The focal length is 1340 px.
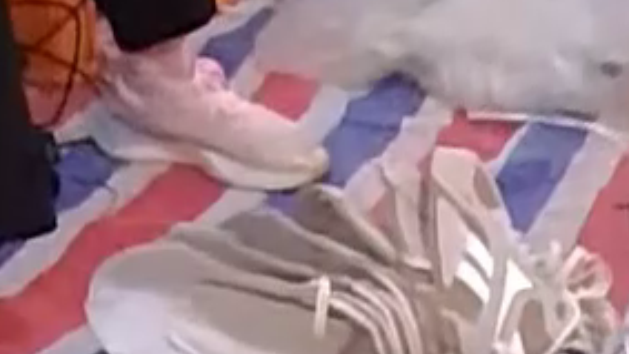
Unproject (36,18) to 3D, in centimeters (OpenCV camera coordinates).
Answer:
(-34.0, -19.4, 170.6)

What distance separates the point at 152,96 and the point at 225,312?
0.522 metres

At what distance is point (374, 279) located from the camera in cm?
105.6

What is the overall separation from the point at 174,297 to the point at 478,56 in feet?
2.449

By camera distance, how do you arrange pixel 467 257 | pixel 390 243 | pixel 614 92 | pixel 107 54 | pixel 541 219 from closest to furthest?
pixel 467 257 → pixel 390 243 → pixel 541 219 → pixel 614 92 → pixel 107 54

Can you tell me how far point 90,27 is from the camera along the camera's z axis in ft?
5.870

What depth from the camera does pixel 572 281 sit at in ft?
3.340

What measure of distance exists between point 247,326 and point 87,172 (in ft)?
2.198

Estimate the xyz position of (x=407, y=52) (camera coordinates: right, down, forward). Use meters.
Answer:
(0.117, -0.156, 1.683)

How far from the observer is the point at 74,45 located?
1778mm

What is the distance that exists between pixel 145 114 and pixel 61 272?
0.283 meters

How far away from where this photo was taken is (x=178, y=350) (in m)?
1.087

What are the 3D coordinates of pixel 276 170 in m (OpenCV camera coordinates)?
(-0.044, -0.008, 1.586)

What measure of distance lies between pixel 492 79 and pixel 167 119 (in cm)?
43.3

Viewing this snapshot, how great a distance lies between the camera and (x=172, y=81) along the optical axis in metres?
1.521

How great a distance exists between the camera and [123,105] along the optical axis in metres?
1.580

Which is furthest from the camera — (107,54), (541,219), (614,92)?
(107,54)

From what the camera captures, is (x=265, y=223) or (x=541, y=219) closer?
(x=265, y=223)

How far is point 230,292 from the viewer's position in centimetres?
104.0

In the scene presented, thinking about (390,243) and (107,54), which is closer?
(390,243)

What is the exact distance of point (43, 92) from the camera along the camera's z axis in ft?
6.060

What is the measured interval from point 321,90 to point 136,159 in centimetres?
27.3

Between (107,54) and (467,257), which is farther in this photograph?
(107,54)
